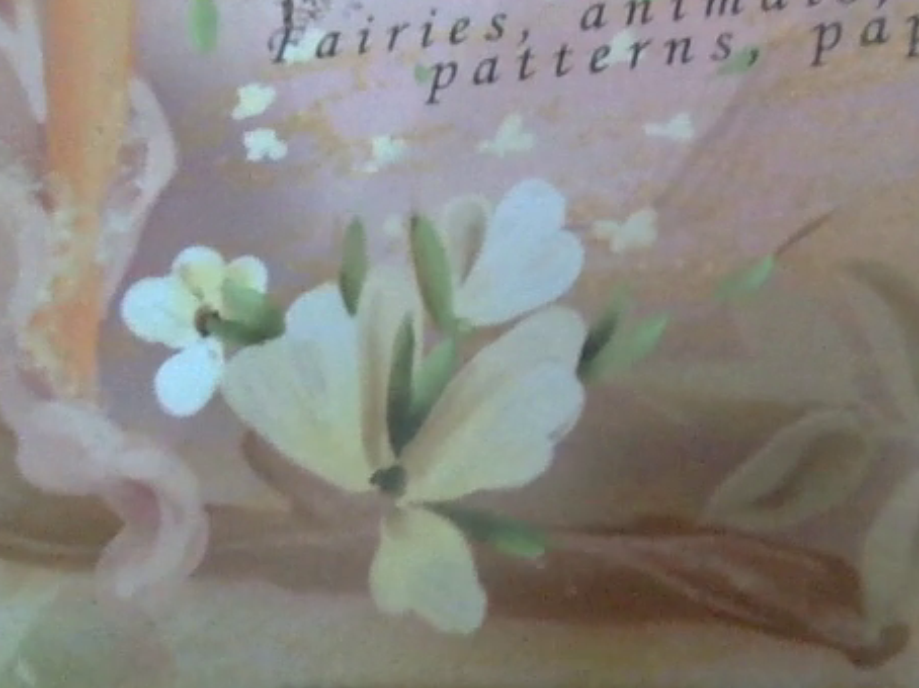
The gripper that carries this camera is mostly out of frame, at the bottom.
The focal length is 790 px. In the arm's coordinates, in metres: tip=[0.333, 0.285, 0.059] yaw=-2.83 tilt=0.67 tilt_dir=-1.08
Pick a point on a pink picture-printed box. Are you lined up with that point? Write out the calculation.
Pink picture-printed box: at (731, 411)
Where the gripper would land, going straight down: (580, 681)
Gap right in the picture ≈ 0.016 m
Gap up in the picture ≈ 0.024 m
Picture right, in the arm's axes = (cos(yaw), sin(yaw)) = (cos(-2.83), sin(-2.83)) = (-0.952, -0.307)
Picture up, in the arm's axes = (-sin(yaw), cos(yaw)) = (0.307, -0.952)
Move = gap right × picture right + gap up × picture up = 0.016 × (-0.952, -0.307) + 0.024 × (0.307, -0.952) = (-0.008, -0.028) m
Goal = tip + move = (0.333, 0.285) + (-0.008, -0.028) = (0.325, 0.257) m
Distance to move = √((-0.008)² + (-0.028)²) = 0.029 m
Lined up (within 0.02 m)? 0.029 ≥ 0.02, so no
